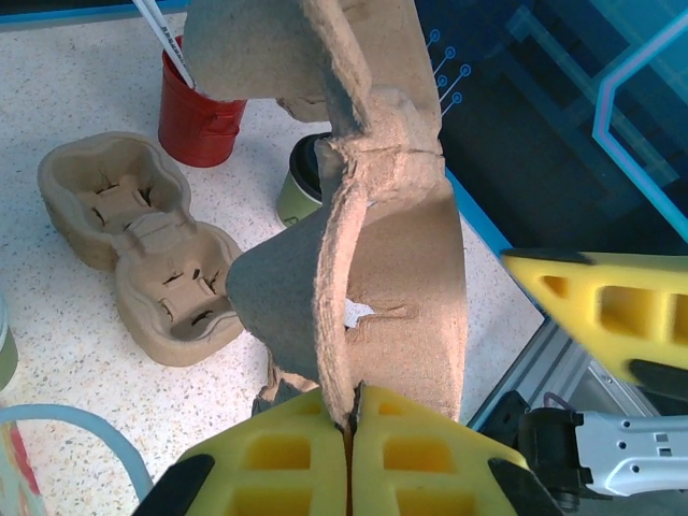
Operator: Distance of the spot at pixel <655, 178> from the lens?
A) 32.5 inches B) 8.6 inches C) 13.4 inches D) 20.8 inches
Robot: D
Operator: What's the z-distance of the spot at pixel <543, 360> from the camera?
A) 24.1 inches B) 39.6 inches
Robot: A
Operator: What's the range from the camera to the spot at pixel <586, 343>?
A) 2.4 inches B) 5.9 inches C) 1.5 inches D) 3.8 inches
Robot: D
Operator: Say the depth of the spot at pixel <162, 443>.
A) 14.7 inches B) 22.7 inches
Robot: A
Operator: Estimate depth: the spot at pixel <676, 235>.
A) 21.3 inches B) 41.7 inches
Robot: A
